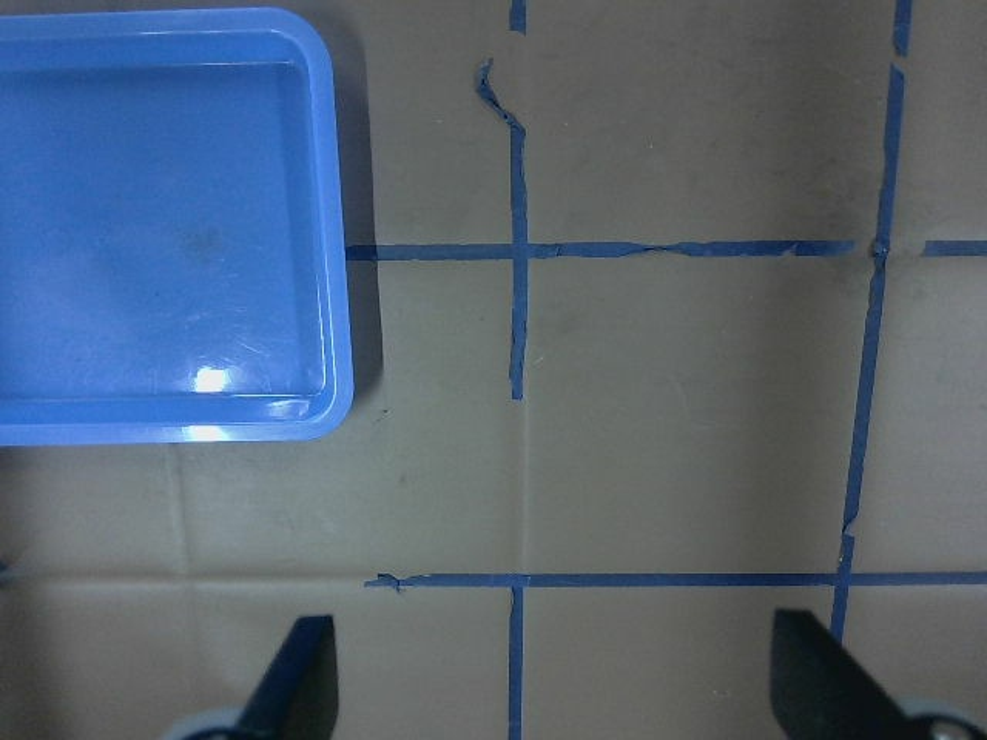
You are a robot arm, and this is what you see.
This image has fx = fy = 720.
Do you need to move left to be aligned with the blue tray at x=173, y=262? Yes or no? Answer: yes
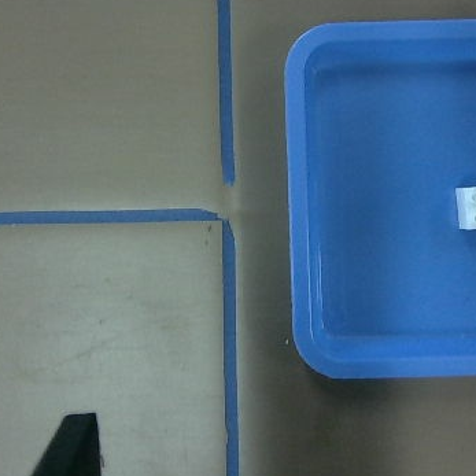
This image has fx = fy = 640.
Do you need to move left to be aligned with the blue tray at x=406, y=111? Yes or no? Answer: no
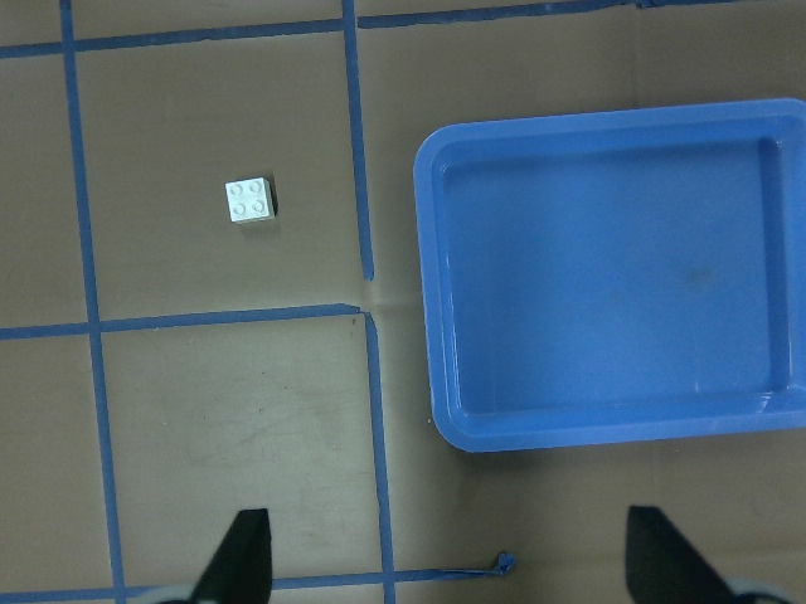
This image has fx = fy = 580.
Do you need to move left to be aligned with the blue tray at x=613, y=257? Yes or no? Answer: no
